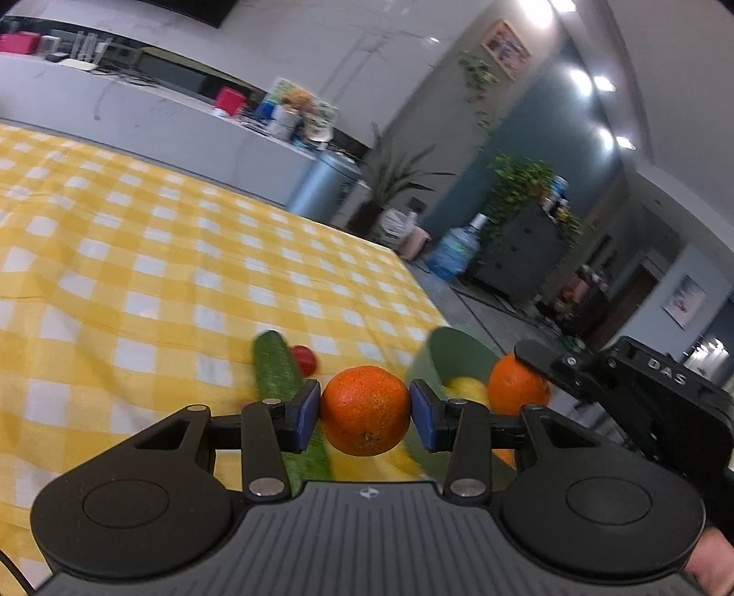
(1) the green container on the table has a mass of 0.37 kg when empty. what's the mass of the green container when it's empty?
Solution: the green container has a mass of 0.37 kg when empty.
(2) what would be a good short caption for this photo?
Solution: robot gripper picking up fruit
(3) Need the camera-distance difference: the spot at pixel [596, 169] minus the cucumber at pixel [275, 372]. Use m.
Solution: 2.659m
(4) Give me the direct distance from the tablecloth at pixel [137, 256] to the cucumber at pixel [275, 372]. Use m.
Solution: 0.179m
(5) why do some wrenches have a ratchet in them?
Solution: so you can keep turning a bolt without having to lift the wrench off and reset it each time.
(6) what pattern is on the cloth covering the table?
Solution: yellow and white checks
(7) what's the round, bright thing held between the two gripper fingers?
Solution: an orange
